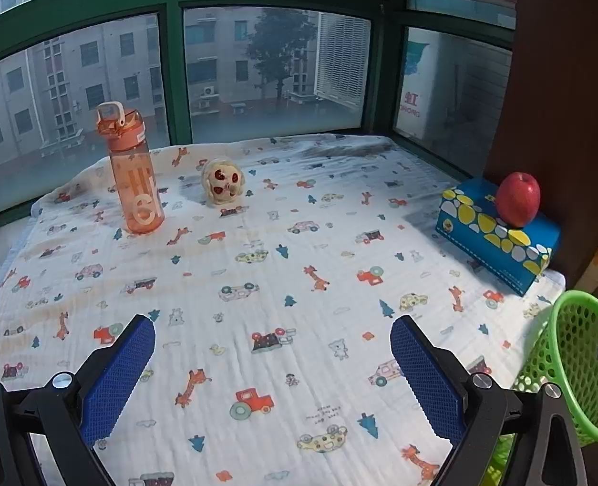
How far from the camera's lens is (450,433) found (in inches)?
2.45

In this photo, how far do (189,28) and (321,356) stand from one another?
0.685 meters

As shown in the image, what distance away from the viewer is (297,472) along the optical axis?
211 mm

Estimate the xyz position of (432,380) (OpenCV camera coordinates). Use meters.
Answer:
(0.043, 0.043, 0.079)

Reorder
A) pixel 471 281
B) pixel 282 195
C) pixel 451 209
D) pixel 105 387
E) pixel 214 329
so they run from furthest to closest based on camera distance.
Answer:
pixel 282 195, pixel 451 209, pixel 471 281, pixel 214 329, pixel 105 387

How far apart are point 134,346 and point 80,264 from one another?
1.425 feet

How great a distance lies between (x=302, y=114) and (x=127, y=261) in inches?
24.52

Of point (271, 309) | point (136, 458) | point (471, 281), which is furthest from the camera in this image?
point (471, 281)

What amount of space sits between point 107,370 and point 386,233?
48.9cm

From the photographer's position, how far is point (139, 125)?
0.374 metres

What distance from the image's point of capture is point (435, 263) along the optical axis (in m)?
0.450

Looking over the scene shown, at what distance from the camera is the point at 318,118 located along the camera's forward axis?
83.0 centimetres

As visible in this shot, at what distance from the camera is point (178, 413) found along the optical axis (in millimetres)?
247

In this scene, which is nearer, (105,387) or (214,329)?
(105,387)

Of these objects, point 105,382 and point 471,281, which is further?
point 471,281

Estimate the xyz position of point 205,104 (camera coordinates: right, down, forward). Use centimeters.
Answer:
(-22.2, -33.8, 63.5)

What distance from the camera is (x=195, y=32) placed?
506 millimetres

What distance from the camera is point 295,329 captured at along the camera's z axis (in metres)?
0.346

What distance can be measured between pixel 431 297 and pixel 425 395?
1.134ft

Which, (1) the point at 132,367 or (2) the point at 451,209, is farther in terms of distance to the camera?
(2) the point at 451,209

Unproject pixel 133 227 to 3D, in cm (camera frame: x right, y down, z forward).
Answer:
(-28.9, -2.6, 45.7)

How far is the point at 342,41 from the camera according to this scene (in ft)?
2.293

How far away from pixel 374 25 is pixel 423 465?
995mm
